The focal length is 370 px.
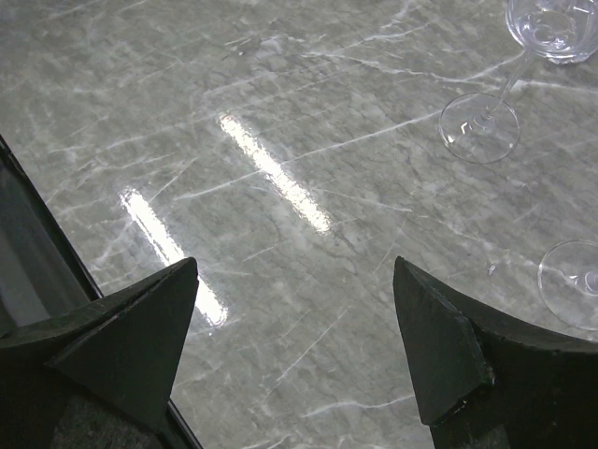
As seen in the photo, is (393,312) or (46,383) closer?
(46,383)

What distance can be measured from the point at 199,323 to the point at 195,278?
0.195 meters

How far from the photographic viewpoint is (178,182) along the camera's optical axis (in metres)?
0.361

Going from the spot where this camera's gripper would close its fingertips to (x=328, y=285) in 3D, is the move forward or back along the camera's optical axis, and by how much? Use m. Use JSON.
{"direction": "forward", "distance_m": 0.173}

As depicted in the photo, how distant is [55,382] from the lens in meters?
0.067

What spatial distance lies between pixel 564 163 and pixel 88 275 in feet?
1.494

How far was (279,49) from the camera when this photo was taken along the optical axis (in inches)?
15.44

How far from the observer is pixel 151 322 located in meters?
0.106

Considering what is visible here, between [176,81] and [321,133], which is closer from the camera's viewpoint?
[321,133]

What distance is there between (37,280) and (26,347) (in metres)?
0.351

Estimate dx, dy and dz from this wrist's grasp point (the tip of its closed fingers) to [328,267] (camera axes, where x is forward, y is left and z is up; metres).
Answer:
(0.177, -0.025, -0.021)

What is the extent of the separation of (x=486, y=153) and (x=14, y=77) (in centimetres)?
51.6

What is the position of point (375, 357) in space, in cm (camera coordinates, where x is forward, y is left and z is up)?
(30.3, -5.7, -11.2)

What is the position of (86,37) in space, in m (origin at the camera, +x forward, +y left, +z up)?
(0.420, 0.254, 0.214)

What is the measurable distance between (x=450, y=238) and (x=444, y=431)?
251mm

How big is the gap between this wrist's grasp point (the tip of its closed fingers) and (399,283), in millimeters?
42

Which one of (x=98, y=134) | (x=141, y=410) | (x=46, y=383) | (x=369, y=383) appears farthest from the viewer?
(x=98, y=134)

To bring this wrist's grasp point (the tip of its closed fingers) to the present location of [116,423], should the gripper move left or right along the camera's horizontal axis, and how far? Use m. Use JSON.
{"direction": "left", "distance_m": 0.040}

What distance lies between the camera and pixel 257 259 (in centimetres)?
33.4

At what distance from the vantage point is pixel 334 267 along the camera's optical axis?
0.326 metres

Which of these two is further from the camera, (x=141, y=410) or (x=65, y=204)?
(x=65, y=204)

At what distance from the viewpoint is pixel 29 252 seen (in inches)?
13.92

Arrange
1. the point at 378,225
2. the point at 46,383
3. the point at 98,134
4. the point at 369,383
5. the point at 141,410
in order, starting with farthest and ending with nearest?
the point at 98,134, the point at 378,225, the point at 369,383, the point at 141,410, the point at 46,383

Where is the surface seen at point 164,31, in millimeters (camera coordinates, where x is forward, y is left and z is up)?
(412, 160, 217)

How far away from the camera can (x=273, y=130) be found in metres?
0.367

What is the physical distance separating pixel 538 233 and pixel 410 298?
0.259 metres

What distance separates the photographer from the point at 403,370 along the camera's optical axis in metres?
0.299
